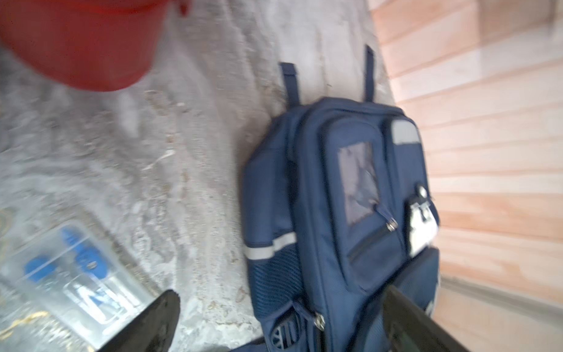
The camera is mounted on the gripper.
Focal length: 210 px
As far as I can tell, the point at [252, 227] is 19 centimeters from the camera.
Looking through the camera, the point at [82, 300] is about 15 centimeters away.
The distance from the camera to the point at [336, 144] is 20 centimeters.
The point at [521, 177] lies at roughly 47 centimeters from the camera.
